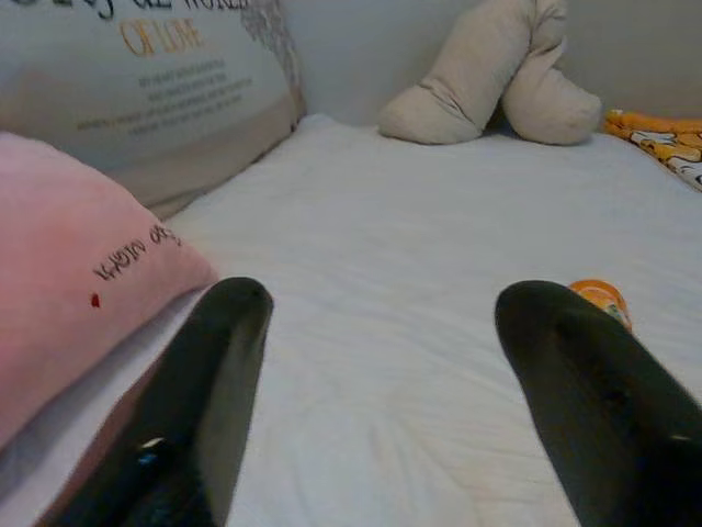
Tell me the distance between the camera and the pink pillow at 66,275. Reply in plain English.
The depth of the pink pillow at 66,275 is 12.3 inches.
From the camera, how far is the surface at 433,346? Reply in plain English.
The surface at 433,346 sits 15.9 inches from the camera.
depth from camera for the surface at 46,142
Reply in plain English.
From the lens, the surface at 46,142 is about 19.4 inches away.
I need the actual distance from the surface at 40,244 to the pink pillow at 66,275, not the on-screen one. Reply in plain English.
The surface at 40,244 and the pink pillow at 66,275 sit about 1.1 inches from each other.
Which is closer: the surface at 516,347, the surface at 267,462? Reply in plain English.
Between the surface at 516,347 and the surface at 267,462, the lens is nearest to the surface at 516,347.
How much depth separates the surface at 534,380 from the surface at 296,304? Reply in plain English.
Depth-wise, the surface at 296,304 exceeds the surface at 534,380 by 14.7 inches.
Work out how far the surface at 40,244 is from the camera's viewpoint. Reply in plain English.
From the lens, the surface at 40,244 is about 12.2 inches away.
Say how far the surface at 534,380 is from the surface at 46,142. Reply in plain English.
Taking depth into account, the surface at 534,380 and the surface at 46,142 are 22.5 inches apart.
